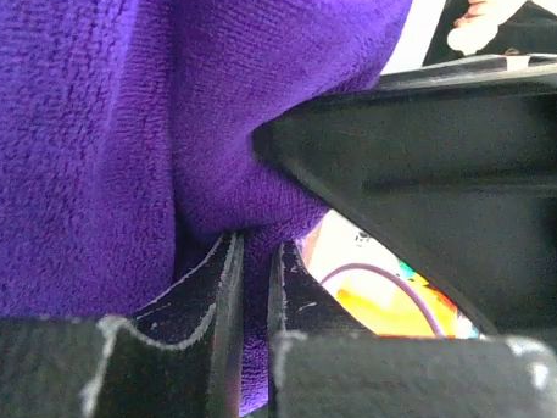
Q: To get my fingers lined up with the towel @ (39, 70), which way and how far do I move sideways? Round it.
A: Left 3 cm.
